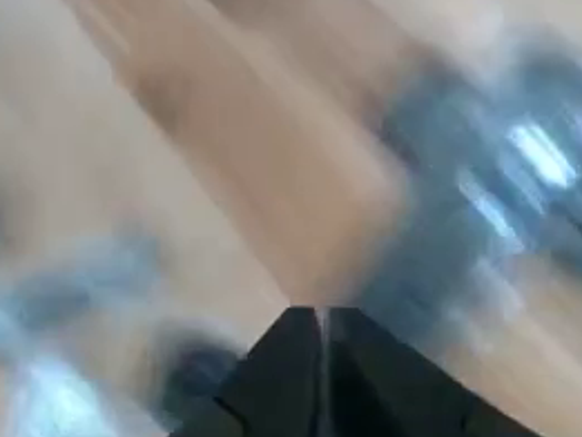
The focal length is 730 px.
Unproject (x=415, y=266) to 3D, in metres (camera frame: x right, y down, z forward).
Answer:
(0.032, 0.013, 0.192)

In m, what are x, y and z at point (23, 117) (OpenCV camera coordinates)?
(-0.108, -0.041, 0.286)

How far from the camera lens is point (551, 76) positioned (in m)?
0.194

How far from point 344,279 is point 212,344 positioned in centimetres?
4.4

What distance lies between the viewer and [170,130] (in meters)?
0.247

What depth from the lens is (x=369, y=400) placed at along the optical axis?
0.081 metres

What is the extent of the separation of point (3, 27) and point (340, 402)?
0.912 feet

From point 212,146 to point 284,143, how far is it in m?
0.027

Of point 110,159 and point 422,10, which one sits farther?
point 110,159

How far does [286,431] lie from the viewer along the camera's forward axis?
6.8 cm

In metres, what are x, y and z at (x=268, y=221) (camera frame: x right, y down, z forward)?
(-0.007, 0.001, 0.217)

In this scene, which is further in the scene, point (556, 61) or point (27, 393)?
point (27, 393)

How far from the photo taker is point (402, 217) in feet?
0.652

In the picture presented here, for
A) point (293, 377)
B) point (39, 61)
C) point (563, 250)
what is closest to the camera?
point (293, 377)

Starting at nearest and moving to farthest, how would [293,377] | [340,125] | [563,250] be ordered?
[293,377] → [563,250] → [340,125]

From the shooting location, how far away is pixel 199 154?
0.781 ft

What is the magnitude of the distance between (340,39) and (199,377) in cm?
11.2

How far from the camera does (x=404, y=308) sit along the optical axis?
0.621 feet

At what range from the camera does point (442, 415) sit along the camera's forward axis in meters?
0.072

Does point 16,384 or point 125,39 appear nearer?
point 16,384

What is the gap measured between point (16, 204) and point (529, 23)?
0.618ft

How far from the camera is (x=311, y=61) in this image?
9.09 inches

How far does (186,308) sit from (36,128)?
0.110 meters
